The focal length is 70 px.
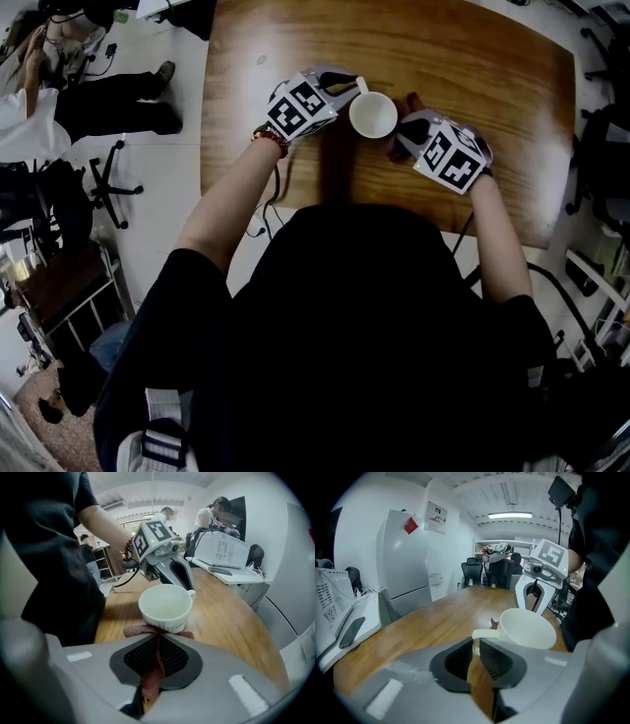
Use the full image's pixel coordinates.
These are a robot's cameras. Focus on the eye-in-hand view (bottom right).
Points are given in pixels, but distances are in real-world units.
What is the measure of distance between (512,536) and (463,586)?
2.73 meters

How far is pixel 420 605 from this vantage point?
2.664ft

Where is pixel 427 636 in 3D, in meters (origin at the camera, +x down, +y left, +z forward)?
(0.105, 0.127, 0.174)

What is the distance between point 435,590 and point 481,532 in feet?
9.66

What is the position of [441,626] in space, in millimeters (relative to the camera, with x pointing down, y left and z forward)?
(85, 102, 220)

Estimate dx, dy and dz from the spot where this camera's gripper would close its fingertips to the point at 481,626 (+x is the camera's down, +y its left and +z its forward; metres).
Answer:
(0.032, -0.016, 0.120)

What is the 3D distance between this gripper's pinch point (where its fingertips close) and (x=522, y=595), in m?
0.13

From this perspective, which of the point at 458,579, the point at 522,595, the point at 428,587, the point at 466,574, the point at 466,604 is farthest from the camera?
the point at 458,579

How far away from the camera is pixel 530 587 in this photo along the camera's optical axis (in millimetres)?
155

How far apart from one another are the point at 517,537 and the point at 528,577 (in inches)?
131.37

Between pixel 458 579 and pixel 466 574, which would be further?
pixel 458 579

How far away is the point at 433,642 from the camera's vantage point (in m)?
0.16

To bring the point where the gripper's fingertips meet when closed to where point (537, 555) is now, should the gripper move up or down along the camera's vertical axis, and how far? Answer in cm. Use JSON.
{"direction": "up", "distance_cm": 15.1}

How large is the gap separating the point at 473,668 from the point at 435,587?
1.45m

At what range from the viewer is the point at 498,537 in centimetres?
241.8

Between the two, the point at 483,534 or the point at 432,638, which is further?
the point at 483,534

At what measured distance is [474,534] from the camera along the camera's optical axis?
2.07 m

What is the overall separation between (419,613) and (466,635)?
22.5cm

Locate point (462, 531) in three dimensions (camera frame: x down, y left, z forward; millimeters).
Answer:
(-1809, 284, 1556)

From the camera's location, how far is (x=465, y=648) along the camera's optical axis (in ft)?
0.27

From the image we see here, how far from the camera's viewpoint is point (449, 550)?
1.38 m

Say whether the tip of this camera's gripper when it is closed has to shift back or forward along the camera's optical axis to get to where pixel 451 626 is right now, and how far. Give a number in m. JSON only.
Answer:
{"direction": "forward", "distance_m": 0.115}

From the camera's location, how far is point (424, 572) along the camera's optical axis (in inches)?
31.05

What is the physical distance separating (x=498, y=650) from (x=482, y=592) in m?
0.47

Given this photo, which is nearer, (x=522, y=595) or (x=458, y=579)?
(x=522, y=595)

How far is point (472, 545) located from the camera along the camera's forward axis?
214.3 centimetres

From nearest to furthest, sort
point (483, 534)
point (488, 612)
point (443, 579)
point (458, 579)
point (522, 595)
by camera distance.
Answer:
point (522, 595) → point (488, 612) → point (443, 579) → point (458, 579) → point (483, 534)
